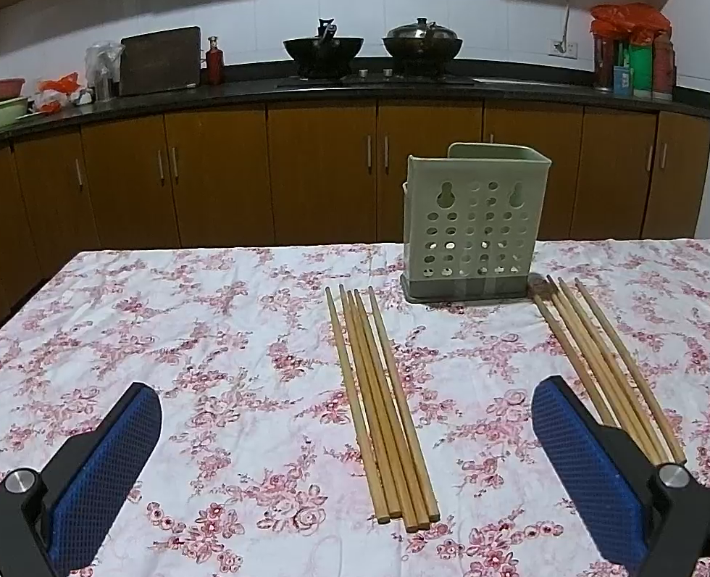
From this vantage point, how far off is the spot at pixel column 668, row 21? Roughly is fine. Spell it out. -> Sixty-one inches.
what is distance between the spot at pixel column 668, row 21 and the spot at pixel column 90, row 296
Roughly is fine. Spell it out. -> One hundred one inches.
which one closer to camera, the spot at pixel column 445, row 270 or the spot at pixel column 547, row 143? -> The spot at pixel column 445, row 270.
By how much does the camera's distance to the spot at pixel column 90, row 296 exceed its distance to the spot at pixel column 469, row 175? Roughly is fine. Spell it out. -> Three inches.
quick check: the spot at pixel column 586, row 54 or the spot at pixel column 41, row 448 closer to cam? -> The spot at pixel column 41, row 448.
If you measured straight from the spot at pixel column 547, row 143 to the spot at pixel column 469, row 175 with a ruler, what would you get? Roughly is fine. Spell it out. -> Fifty-four inches.
